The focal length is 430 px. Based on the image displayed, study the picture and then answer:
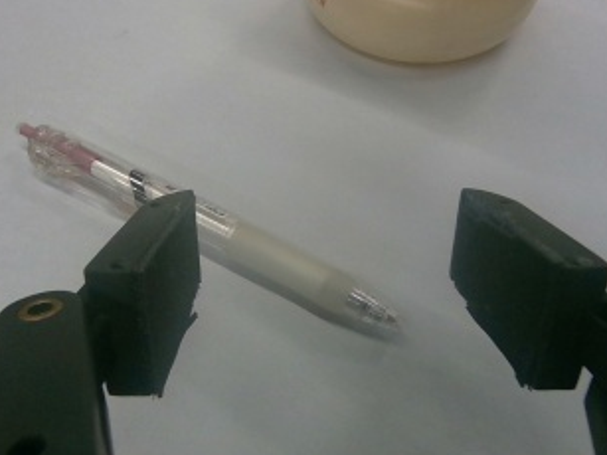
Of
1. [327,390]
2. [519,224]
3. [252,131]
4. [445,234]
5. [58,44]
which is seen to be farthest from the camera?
[58,44]

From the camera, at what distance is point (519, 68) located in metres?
0.185

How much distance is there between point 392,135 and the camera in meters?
0.164

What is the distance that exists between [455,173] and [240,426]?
110mm

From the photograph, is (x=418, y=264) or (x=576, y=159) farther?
(x=576, y=159)

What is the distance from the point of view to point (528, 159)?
15.9 cm

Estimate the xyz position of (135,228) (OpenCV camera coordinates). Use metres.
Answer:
(-0.033, 0.000, 0.083)

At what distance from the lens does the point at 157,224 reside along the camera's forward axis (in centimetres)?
8.4

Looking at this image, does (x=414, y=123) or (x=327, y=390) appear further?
(x=414, y=123)

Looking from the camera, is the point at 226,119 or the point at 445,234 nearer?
the point at 445,234

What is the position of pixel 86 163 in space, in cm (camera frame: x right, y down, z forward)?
(-7.6, -2.3, 14.8)

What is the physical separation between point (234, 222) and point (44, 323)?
8.0cm

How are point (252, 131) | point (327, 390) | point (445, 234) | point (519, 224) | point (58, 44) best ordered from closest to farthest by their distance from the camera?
point (519, 224) < point (327, 390) < point (445, 234) < point (252, 131) < point (58, 44)

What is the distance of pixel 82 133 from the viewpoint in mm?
162

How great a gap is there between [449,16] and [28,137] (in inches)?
6.32

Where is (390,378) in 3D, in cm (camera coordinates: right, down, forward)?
(2.4, 4.1, 11.8)

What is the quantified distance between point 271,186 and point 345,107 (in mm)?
48

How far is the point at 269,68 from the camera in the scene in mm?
183

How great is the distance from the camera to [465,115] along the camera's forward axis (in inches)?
6.69

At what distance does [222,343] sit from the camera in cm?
12.2

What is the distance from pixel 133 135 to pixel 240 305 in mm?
82

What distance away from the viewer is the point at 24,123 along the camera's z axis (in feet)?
0.514

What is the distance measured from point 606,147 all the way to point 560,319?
0.122 metres
